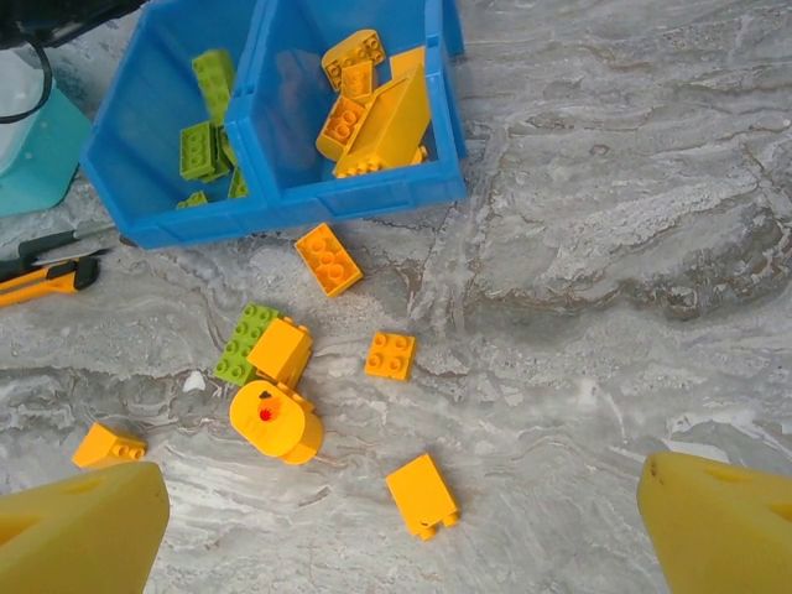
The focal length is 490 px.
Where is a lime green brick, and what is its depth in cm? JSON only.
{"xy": [235, 370], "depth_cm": 36.5}
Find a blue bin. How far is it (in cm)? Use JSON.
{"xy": [285, 98], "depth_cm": 40.5}
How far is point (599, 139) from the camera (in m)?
0.38
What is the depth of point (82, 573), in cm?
7.1
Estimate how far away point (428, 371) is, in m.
0.34
